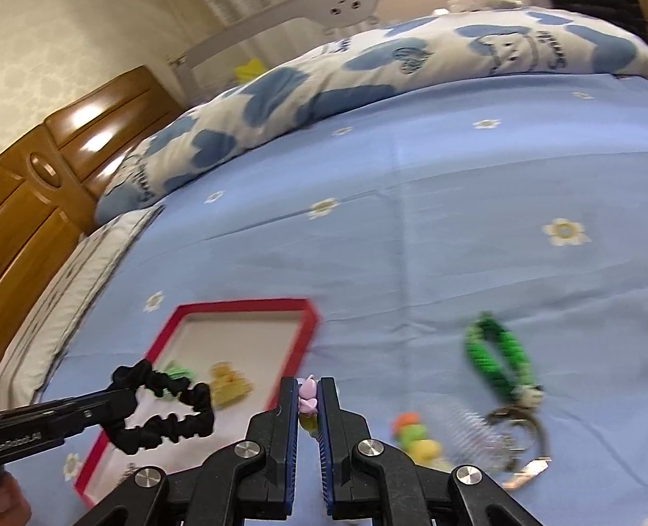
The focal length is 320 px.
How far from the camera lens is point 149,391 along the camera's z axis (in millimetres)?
328

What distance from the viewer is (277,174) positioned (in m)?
0.644

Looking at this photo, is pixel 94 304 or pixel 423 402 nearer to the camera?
pixel 423 402

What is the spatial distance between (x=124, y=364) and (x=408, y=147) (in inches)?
22.63

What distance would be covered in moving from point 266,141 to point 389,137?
0.406m

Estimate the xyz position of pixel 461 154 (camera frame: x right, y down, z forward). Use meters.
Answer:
(0.209, -0.170, 0.441)

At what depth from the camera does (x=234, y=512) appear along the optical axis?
0.047 m

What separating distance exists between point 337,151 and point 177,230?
382 millimetres

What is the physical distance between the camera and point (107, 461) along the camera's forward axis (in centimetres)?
25.7

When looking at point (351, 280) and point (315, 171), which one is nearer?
point (351, 280)

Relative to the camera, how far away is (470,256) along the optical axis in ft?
0.979

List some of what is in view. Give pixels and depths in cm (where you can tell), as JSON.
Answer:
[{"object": "metal ring", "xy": [544, 443]}, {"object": "shallow red-rimmed tray", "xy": [297, 344], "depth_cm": 27.8}, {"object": "scrunchie", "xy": [163, 410]}]

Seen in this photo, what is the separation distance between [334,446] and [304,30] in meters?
1.649

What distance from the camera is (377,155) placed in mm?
533

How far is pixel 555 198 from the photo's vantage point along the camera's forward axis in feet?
1.000

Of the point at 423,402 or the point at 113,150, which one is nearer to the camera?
the point at 423,402

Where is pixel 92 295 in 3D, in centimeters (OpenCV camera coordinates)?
(-54.3, 6.1, 61.8)

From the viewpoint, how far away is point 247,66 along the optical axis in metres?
1.390
